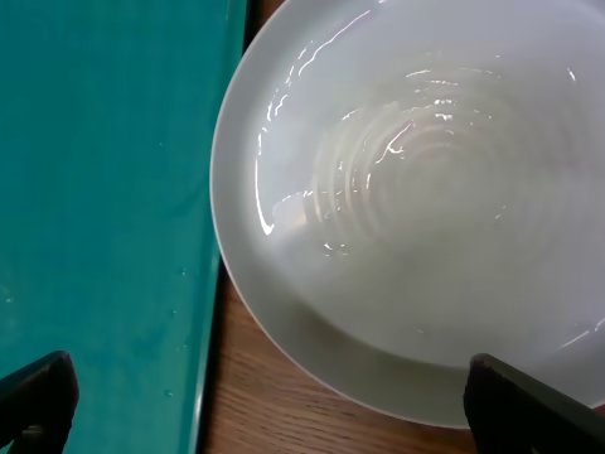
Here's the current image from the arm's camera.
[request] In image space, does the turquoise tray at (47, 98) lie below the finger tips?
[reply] no
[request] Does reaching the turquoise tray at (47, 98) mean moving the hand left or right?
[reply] left
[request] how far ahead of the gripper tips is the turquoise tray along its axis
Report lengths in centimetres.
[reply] about 17.0 cm
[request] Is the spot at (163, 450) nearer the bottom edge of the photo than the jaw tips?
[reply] yes
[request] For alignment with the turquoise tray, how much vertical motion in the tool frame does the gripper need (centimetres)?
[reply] up by 4.0 cm
